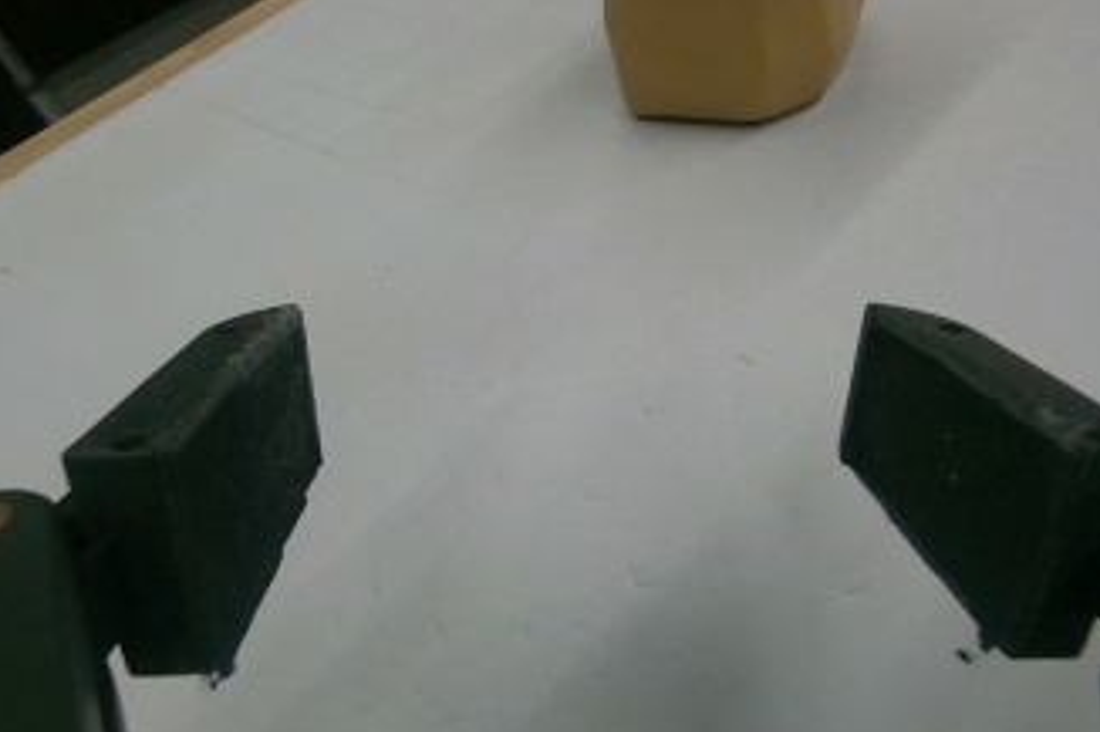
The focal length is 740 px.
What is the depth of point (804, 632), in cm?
12.4
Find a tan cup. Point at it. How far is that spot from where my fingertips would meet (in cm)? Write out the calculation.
Where the fingertips would meet: pixel (575, 367), depth ≈ 10.8 cm
Tan cup: pixel (723, 55), depth ≈ 20.1 cm
Forward = object depth − fingertip depth = 20.1 − 10.8 = 9.3 cm
Right of the fingertips ≈ 4.5 cm
Down from the fingertips ≈ -9.0 cm
Straight-line distance = √(forward² + right² + down²) = √(9.3² + 4.5² + (-9.0)²) = 13.7 cm
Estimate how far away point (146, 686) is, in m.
0.15
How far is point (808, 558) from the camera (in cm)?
13.2
